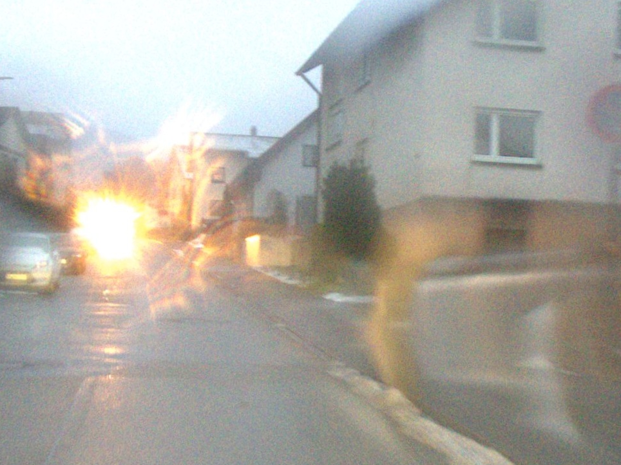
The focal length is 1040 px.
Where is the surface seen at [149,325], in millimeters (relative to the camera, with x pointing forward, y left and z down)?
(18363, 2840, 1567)

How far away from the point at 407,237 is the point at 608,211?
5331mm

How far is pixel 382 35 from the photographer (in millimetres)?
30855

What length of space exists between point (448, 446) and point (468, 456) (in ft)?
1.32

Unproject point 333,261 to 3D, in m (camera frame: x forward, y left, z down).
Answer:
(26.96, -0.59, 0.72)

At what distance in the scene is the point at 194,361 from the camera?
13198 millimetres

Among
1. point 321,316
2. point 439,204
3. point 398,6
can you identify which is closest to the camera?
point 321,316

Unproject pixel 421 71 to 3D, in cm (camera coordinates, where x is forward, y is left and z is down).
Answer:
(2718, -289, -402)

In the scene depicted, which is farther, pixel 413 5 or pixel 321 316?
pixel 413 5

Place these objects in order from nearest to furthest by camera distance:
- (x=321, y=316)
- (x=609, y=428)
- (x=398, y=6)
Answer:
1. (x=609, y=428)
2. (x=321, y=316)
3. (x=398, y=6)

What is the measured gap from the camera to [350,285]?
2701 centimetres

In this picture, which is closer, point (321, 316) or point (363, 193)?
point (321, 316)

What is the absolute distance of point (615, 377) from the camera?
1086cm

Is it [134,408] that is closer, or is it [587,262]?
[134,408]

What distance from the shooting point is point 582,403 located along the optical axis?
9.47 meters

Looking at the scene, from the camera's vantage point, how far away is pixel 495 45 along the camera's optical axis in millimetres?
27165

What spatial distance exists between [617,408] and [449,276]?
54.7 feet

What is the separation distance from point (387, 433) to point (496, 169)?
19.2m

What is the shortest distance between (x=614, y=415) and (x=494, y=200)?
18545 millimetres

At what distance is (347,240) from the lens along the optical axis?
1054 inches

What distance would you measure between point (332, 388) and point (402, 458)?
3.65 m

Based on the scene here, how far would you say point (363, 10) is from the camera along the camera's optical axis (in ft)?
99.6

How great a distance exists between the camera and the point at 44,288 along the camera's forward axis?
86.0ft
